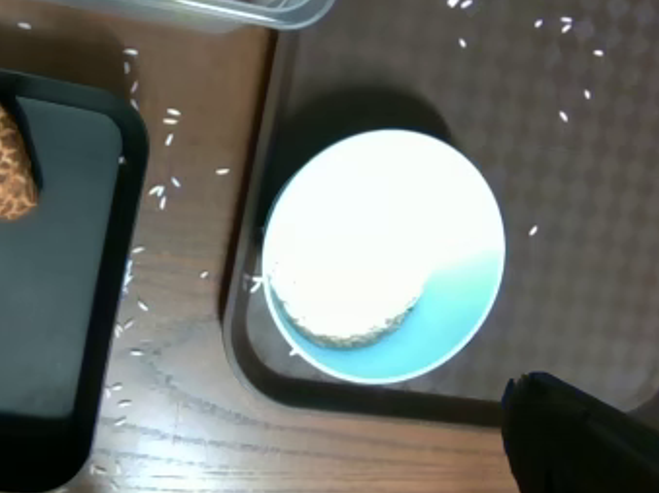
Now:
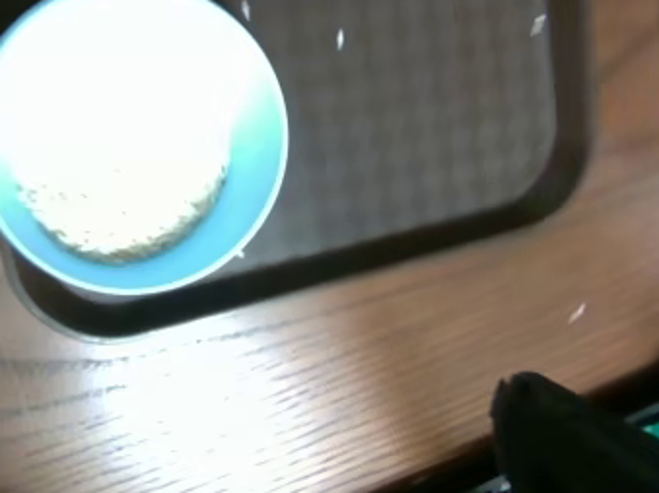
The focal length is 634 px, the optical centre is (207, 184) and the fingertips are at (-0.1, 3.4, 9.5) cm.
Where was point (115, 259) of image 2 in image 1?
[319, 341]
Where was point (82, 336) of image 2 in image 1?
[253, 391]
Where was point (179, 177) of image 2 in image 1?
[382, 293]
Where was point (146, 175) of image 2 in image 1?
[360, 282]
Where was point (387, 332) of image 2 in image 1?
[478, 487]
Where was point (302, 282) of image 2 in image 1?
[430, 415]
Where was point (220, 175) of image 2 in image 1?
[409, 304]
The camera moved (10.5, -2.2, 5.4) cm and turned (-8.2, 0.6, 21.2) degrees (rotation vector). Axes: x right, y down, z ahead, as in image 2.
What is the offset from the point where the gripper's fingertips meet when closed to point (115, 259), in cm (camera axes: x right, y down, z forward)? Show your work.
In image 1: (319, 341)
Lens distortion: small
Without the rotation = (319, 341) rotated by (8.2, -0.6, -21.2) degrees = (342, 201)
Parallax in x = 342 − 115 = 227 px
Pixels from centre = 342 − 207 = 135 px
Depth = (focal length × move right − pixels from centre × move ahead) / parallax = (634 × 10.5 − 135 × 5.4) / 227 = (6657 − 729) / 227 = 5928 / 227 = 26.1 cm
Right of the camera = (x − centre x) × depth / focal length = (115 − 207) × 26.1 / 634 = -3.8 cm
Down from the camera = (y − centre y) × depth / focal length = (259 − 184) × 26.1 / 634 = 3.1 cm
Offset = (right, down, depth) − fingertips = (-3.8, 3.1, 26.1) − (-0.1, 3.4, 9.5) = (-3.7, -0.3, 16.6) cm
Between the fingers? no
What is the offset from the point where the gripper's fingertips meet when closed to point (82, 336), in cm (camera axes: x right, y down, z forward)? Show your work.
In image 1: (253, 391)
Lens distortion: small
Without the rotation = (253, 391) rotated by (8.2, -0.6, -21.2) degrees = (298, 268)
Parallax in x = 298 − 82 = 216 px
Pixels from centre = 298 − 207 = 91 px
Depth = (focal length × move right − pixels from centre × move ahead) / parallax = (634 × 10.5 − 91 × 5.4) / 216 = (6657 − 491.4) / 216 = 6165.6 / 216 = 28.5 cm
Right of the camera = (x − centre x) × depth / focal length = (82 − 207) × 28.5 / 634 = -5.6 cm
Down from the camera = (y − centre y) × depth / focal length = (336 − 184) × 28.5 / 634 = 6.8 cm
Offset = (right, down, depth) − fingertips = (-5.6, 6.8, 28.5) − (-0.1, 3.4, 9.5) = (-5.5, 3.4, 19.0) cm
Between the fingers? no
